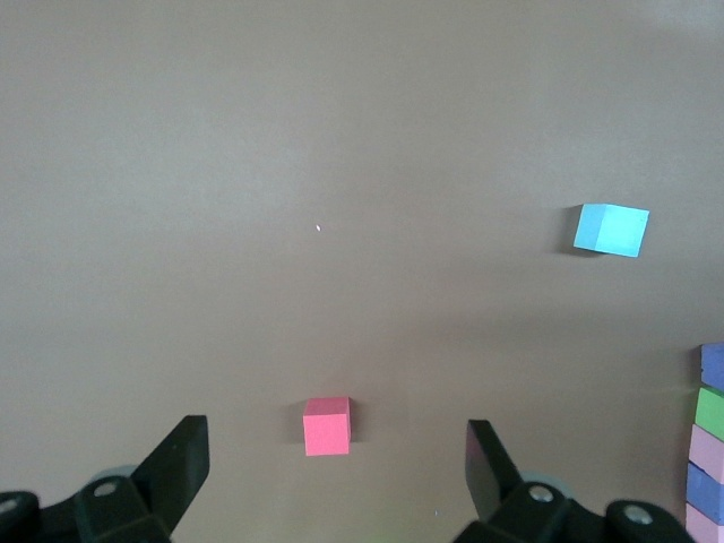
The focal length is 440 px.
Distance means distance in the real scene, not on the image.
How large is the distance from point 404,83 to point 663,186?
0.393 meters

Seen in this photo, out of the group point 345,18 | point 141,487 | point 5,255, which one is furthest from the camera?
point 5,255

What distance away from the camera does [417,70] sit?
1.934ft

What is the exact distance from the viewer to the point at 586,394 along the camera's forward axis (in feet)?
2.166

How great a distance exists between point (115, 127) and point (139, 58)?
98 millimetres

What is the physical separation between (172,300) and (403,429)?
393 millimetres

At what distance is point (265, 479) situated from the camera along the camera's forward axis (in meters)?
0.677

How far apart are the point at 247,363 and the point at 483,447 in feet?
1.858

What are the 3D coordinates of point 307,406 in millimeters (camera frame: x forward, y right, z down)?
(633, -84, 188)

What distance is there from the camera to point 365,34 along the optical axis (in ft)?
1.910

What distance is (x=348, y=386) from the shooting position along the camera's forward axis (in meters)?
0.656

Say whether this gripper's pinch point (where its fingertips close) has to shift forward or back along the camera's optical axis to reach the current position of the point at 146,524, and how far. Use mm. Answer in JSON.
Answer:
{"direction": "back", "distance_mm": 77}

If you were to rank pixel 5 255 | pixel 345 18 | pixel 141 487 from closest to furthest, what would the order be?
pixel 141 487
pixel 345 18
pixel 5 255

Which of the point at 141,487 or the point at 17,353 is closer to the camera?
the point at 141,487

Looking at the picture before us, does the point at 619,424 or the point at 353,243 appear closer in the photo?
the point at 353,243

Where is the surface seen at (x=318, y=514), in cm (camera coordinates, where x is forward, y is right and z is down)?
(68.7, -7.4, 37.5)

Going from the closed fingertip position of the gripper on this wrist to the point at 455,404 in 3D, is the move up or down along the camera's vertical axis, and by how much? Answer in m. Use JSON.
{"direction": "down", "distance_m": 0.131}

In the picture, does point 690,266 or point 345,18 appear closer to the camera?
point 345,18

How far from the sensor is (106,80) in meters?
0.588

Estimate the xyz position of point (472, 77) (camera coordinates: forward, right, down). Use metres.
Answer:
(0.591, 0.145, -0.270)

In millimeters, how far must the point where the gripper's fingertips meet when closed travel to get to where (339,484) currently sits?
579

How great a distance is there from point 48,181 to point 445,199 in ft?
1.824

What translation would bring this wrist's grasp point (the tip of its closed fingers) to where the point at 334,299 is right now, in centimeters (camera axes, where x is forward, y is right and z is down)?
(47.1, -3.5, -2.9)

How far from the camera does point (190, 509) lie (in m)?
0.685

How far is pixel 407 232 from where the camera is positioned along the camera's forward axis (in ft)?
2.041

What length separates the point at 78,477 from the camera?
2.211 feet

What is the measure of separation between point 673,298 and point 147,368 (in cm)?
78.5
